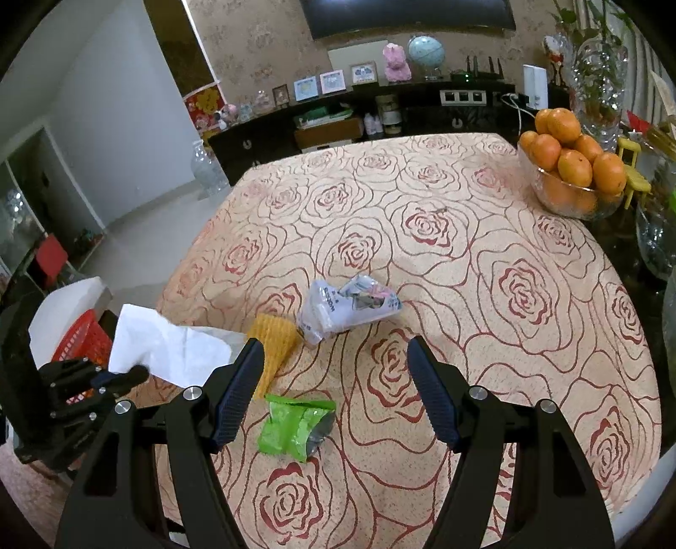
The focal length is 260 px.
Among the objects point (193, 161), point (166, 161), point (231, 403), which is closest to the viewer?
point (231, 403)

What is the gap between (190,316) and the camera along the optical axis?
30.3 centimetres

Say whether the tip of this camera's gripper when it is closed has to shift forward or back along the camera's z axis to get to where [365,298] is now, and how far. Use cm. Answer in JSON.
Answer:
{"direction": "forward", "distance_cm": 7.7}

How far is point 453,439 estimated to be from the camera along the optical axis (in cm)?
6.2

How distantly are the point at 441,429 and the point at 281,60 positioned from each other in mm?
1888

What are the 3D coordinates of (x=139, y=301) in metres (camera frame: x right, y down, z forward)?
(-1.082, 0.127, 1.137)

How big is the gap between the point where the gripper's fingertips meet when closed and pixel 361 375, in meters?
0.088

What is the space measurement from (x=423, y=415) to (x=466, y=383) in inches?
4.31

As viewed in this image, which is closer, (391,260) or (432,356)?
(432,356)

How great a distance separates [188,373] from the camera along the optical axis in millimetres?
170

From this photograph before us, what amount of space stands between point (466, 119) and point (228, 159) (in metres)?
1.320

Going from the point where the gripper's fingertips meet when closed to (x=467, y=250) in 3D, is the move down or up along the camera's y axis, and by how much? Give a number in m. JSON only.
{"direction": "up", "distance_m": 0.068}

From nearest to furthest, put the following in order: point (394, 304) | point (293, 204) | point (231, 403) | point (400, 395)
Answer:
point (231, 403) < point (400, 395) < point (394, 304) < point (293, 204)

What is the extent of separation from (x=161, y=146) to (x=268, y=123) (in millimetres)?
1378

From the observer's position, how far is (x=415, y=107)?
0.988m

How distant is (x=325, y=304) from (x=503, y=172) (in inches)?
15.07

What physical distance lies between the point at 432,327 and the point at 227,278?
265 mm

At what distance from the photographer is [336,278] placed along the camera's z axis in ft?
0.928

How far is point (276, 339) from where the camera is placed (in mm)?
229

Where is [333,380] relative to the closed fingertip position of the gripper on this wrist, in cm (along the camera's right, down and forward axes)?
(-0.3, 4.8, 7.7)

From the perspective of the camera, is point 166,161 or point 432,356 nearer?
point 432,356

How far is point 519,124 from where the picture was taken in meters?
0.866

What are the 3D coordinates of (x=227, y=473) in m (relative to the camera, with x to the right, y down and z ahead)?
(-0.093, 0.167, 0.163)

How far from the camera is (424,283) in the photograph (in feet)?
0.815

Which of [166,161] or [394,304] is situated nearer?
[394,304]

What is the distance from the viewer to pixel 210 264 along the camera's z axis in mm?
372

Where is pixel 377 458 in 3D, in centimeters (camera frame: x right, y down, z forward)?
(3.0, 13.0, 15.3)
